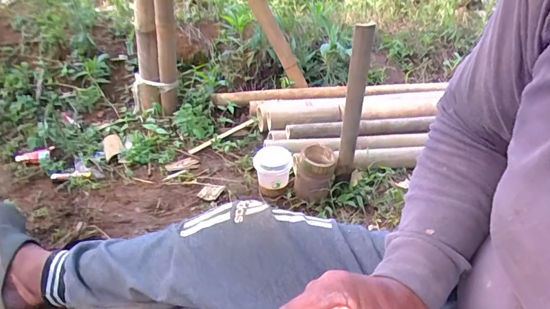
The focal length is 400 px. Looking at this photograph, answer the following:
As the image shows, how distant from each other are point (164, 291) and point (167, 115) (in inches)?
32.29

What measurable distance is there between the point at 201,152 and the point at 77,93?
47.4 centimetres

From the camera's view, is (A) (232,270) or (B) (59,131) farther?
(B) (59,131)

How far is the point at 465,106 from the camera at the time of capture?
361 mm

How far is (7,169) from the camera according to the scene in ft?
3.392

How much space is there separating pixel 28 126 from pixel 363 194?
0.950m

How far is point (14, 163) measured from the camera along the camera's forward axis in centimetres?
104.9

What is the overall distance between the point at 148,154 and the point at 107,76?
456 mm

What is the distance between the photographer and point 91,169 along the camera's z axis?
1024 mm

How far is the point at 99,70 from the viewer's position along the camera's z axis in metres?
1.346

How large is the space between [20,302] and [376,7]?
5.539 ft

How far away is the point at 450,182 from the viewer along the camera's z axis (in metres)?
0.361

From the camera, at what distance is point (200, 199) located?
3.061ft

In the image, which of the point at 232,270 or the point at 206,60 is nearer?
the point at 232,270

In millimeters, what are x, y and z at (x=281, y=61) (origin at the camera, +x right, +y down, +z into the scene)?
(23, -326, 1402)

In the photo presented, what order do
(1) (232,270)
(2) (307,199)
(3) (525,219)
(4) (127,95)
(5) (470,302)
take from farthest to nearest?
(4) (127,95) → (2) (307,199) → (1) (232,270) → (5) (470,302) → (3) (525,219)

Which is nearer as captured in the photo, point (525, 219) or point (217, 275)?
point (525, 219)

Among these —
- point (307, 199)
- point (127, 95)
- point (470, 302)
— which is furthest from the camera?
point (127, 95)

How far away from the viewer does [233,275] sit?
0.480m

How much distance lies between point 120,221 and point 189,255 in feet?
1.356

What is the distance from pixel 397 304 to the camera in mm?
283

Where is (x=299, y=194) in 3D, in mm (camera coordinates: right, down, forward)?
(55, 91, 916)

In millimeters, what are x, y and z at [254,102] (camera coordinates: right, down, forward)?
(-66, -163, 1268)
